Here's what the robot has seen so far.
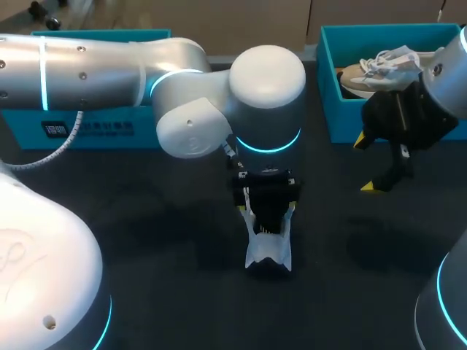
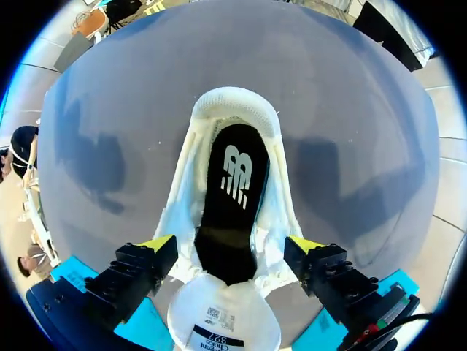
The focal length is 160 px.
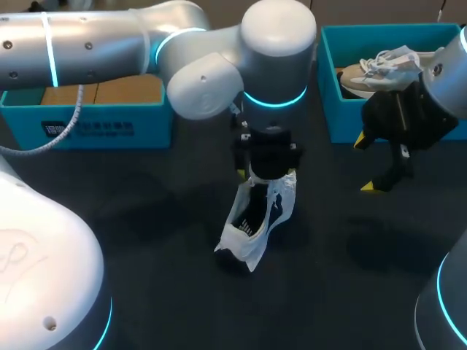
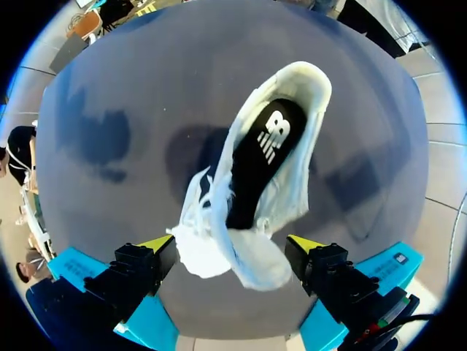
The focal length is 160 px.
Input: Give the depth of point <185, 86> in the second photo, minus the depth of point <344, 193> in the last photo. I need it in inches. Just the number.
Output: -1.9
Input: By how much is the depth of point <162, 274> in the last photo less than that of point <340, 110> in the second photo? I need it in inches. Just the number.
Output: 3.5
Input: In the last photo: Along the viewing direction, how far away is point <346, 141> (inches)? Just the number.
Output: 8.2
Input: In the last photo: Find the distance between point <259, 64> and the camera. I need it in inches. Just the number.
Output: 7.5
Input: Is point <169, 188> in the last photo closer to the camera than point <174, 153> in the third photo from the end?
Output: No.
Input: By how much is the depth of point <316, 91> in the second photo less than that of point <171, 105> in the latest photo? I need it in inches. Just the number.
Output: 1.5
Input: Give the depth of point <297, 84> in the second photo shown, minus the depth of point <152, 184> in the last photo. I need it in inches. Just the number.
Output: -2.2
